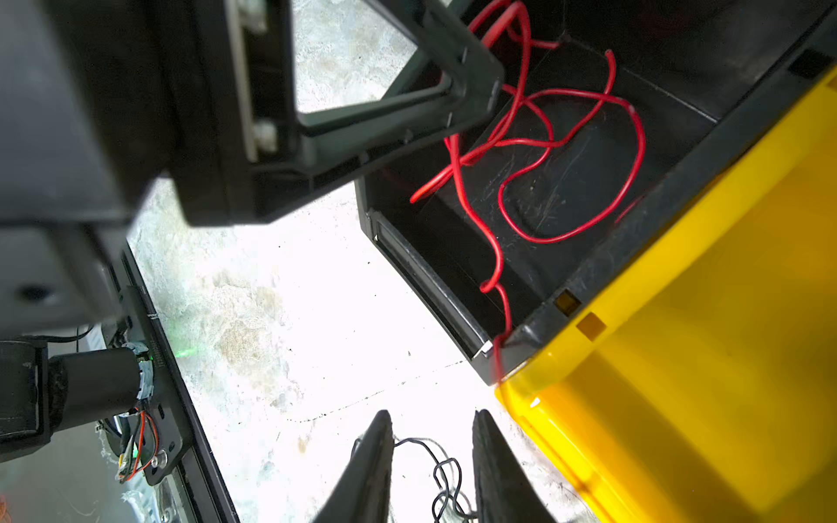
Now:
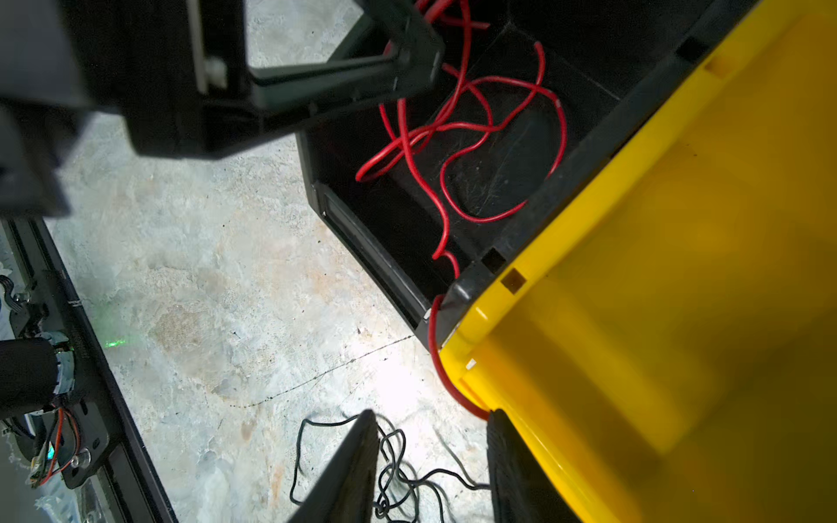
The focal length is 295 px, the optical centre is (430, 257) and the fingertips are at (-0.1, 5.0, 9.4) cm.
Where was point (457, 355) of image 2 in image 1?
[520, 393]
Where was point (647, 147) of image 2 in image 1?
[753, 177]
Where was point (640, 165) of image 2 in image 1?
[745, 199]
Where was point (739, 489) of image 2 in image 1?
out of view
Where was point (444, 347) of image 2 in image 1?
[506, 382]
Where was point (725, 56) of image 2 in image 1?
out of view
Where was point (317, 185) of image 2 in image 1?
[370, 212]
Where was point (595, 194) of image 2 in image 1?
[687, 233]
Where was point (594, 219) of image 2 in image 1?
[688, 261]
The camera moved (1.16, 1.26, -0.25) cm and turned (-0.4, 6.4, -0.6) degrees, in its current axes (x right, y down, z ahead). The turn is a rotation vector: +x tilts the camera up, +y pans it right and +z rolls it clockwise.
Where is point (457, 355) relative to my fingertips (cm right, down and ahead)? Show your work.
Same point in image 1: (520, 393)
Lens distortion: small, but non-square pixels can throw off triangulation
Depth: about 13.0 cm
Right of the camera: about 1.2 cm
Down from the camera: about 4.1 cm
From the fingertips = (right, down, depth) - fingertips = (1.2, 4.1, 13.0) - (-0.1, 5.0, 9.4) = (1.3, -0.9, 3.6) cm
Would closing now pinch that exact spot? no
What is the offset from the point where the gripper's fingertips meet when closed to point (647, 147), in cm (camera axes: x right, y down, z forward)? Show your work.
Same point in image 1: (753, 177)
Lens distortion: small
With the camera's turn undone = (753, 177) rotated by (0.4, -6.4, 0.6) degrees = (689, 186)
Parallax in x = 689 - 647 = 42 px
Pixels from centre = 689 - 430 = 259 px
Depth = (focal length * move right - pixels from centre * move ahead) / parallax = (295 * 1.16 - 259 * (-0.25)) / 42 = (342.2 - (-64.75)) / 42 = 406.95 / 42 = 9.7 cm
Right of the camera: about 7.1 cm
Down from the camera: about -3.4 cm
From the fingertips = (right, down, depth) - fingertips = (7.1, -3.4, 9.7) - (-0.1, 5.0, 9.4) = (7.2, -8.4, 0.3) cm
Would closing now pinch that exact spot? no
